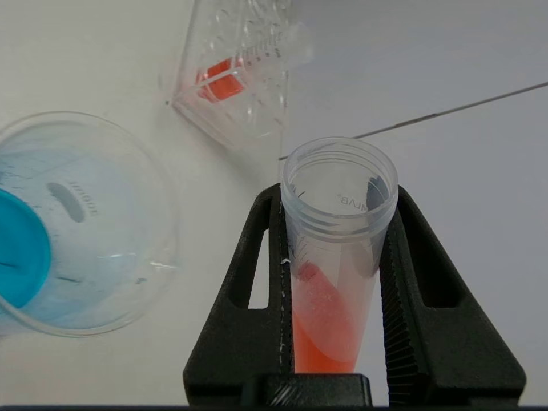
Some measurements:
Prompt: For this image, is the camera closer to the surface at 173,141 or not, when compared with the surface at 97,226? Write 1 for yes and 0 for no.
Response: 0

Prompt: Give me the depth of the surface at 480,379. (in cm) Reply in plain English.
Response: About 6.5 cm.

Prompt: which is nearer, the surface at 219,373 or the surface at 137,29
Reply in plain English.
Response: the surface at 219,373

Prompt: What's the camera's distance to the surface at 427,344 (cm)? Reply in plain English.
Response: Somewhere near 7.2 cm.

Prompt: How much distance separates the camera from the surface at 226,119 (cm)? Reply in plain English.
Response: It's about 34.5 cm away.

Prompt: What's the distance between the surface at 219,373 and the surface at 226,119 (cm)? Reply in plain English.
Response: Around 29.8 cm.

Prompt: In the actual world, the surface at 173,141 is how far from the surface at 480,379 (cm)? Reply in plain English.
Response: approx 29.9 cm

